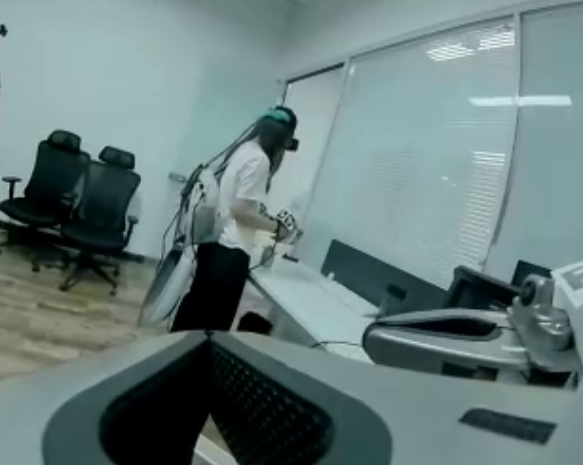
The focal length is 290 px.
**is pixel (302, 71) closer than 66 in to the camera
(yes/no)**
No.

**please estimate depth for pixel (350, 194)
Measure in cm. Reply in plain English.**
From the lens, pixel (350, 194) is about 194.7 cm away.

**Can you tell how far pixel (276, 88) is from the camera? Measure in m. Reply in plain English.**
Pixel (276, 88) is at a depth of 3.045 m.

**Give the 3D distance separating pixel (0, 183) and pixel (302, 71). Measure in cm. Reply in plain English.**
The 3D distance between pixel (0, 183) and pixel (302, 71) comes to 322.3 cm.

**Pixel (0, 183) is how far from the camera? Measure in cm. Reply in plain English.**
Pixel (0, 183) sits 180.6 cm from the camera.

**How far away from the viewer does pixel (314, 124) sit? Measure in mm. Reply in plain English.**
Pixel (314, 124) has a depth from the camera of 2433 mm.

